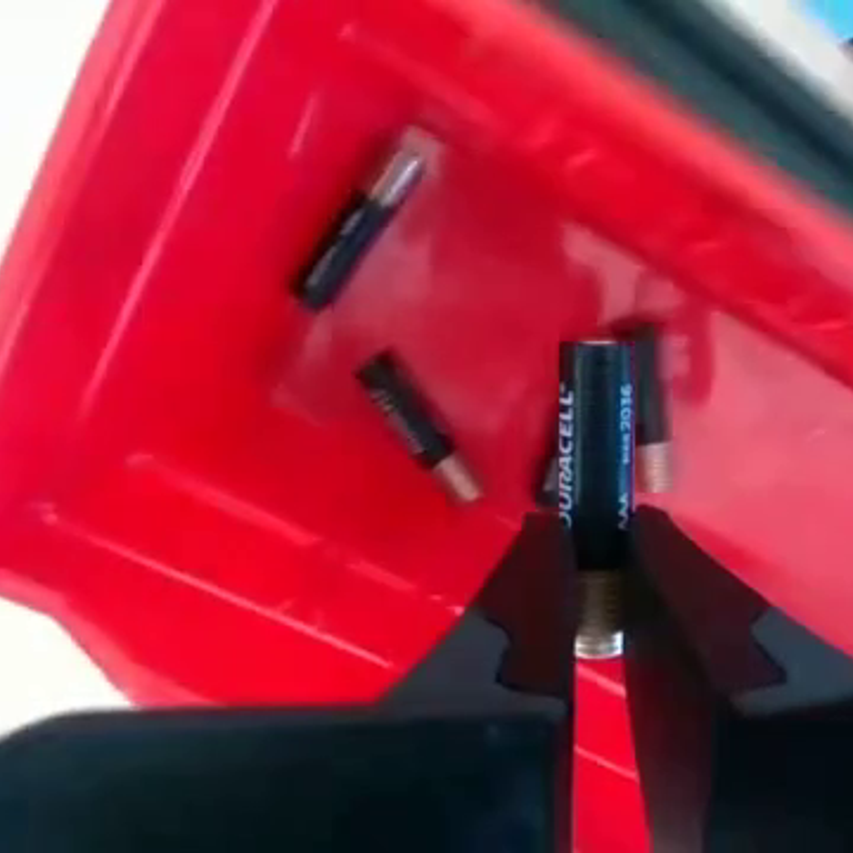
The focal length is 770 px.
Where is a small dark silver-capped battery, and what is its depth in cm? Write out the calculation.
Pixel: (387, 382)
Opposite edges: (369, 359), (469, 501)
Size in the image = sqrt((469 - 369)^2 + (501 - 359)^2) = 174 px
Actual size: about 4.6 cm
Depth = focal length * actual size / size in the image = 770 * 4.6 / 174 = 20.4 cm
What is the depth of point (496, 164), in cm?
18.2
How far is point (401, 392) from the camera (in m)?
0.20
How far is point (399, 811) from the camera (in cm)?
3.6
